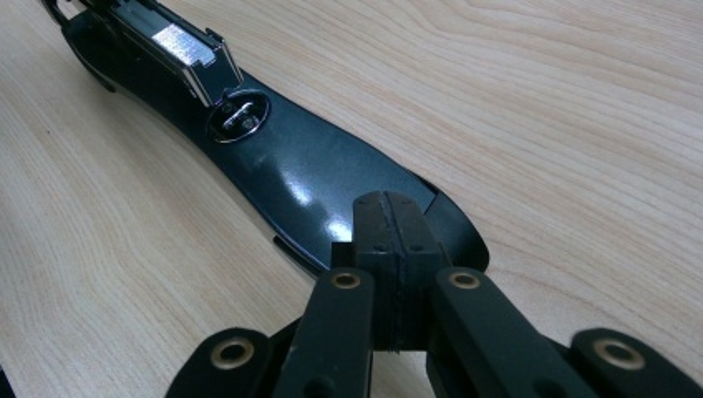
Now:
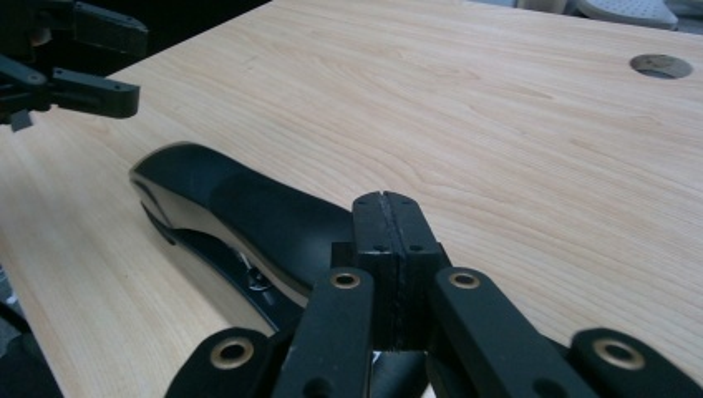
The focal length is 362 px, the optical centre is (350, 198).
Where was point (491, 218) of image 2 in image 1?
[576, 53]
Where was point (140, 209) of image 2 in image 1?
[68, 49]
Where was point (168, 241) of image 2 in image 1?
[106, 87]
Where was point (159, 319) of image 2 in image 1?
[92, 186]
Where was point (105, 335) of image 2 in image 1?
[17, 207]
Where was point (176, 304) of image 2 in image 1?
[115, 167]
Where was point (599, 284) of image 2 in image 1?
out of view
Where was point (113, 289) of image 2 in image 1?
[30, 148]
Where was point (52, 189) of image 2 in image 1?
out of view
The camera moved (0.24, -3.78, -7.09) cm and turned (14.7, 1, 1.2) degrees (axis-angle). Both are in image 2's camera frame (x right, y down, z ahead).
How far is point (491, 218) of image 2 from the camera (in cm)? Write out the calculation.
In image 1: (576, 53)
Lens distortion: small
Without the rotation = (576, 53) rotated by (-14.7, -1, -1.2) degrees = (551, 149)
Parallax in y = 149 - 218 = -69 px
Pixels from centre = 149 - 198 = -49 px
Depth = (focal length * move down - pixels from centre * move ahead) / parallax = (362 * (-3.78) - (-49) * (-7.09)) / (-69) = (-1368.36 - 347.41) / (-69) = -1715.77 / (-69) = 24.9 cm
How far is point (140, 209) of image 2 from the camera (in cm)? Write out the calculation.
In image 1: (68, 49)
Lens distortion: small
Without the rotation = (68, 49) rotated by (-14.7, -1, -1.2) degrees = (75, 154)
Parallax in x = 75 - 140 = -65 px
Pixels from centre = 75 - 350 = -275 px
Depth = (focal length * move right - pixels from centre * move ahead) / parallax = (362 * 0.24 - (-275) * (-7.09)) / (-65) = (86.88 - 1949.75) / (-65) = -1862.87 / (-65) = 28.7 cm
